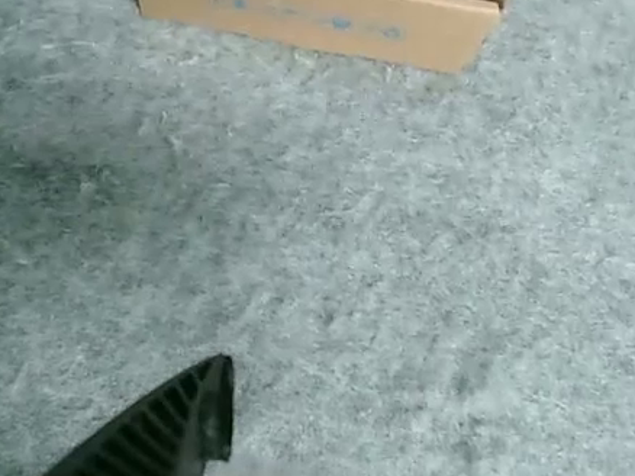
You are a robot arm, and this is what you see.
Say whether pixel (482, 54) sits closer to the lens than pixel (194, 250) does.
No.
For this image, determine the depth of pixel (173, 112). Measure in cm.
29.1
Between pixel (84, 156) and pixel (244, 424), how far is it? Measure in cm.
13.3
Distance from pixel (466, 428) to pixel (482, 54)? Measure in cm.
17.5
Report the depth value at pixel (84, 156). Measure in cm.
28.0
